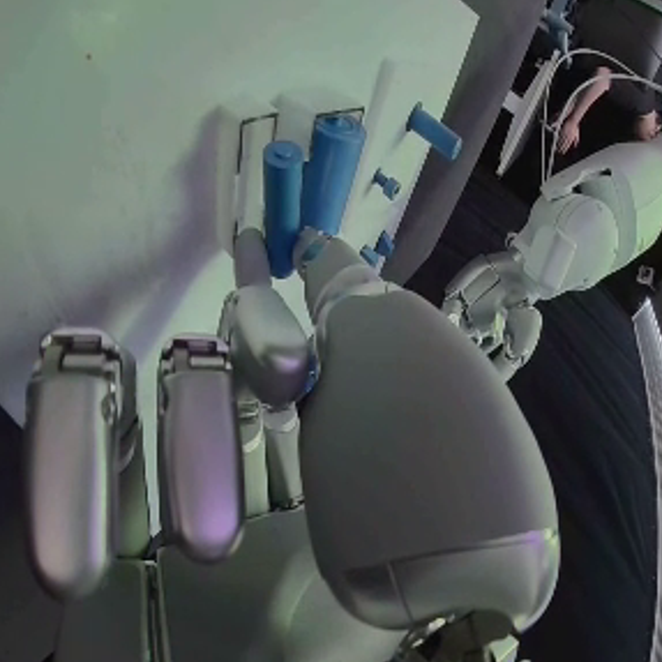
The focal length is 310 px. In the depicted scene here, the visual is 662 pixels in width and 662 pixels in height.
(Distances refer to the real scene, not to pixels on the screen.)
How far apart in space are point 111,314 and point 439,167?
1.389 ft

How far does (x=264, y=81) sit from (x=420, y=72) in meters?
0.150

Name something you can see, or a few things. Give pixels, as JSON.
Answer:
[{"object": "cylinder", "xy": [284, 206]}]

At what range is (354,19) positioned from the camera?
4.68 inches

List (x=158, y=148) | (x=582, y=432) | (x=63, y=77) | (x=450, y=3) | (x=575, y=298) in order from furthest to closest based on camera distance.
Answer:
(x=575, y=298) → (x=582, y=432) → (x=450, y=3) → (x=158, y=148) → (x=63, y=77)

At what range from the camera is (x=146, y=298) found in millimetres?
118

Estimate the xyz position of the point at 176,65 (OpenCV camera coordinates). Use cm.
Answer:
(-4.7, -6.6, 7.5)

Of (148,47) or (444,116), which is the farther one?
(444,116)

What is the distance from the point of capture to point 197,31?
73 mm

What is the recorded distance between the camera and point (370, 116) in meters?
0.175

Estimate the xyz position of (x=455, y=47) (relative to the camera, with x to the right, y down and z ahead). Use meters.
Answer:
(0.112, -0.198, 0.217)

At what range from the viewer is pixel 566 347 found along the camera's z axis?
4.793 ft

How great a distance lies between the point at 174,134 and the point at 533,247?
356 millimetres

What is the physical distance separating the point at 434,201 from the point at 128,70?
0.517 meters

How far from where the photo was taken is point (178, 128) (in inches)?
3.49

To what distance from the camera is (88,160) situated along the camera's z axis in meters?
0.069

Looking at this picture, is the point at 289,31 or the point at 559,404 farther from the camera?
the point at 559,404

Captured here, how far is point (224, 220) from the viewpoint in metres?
0.127
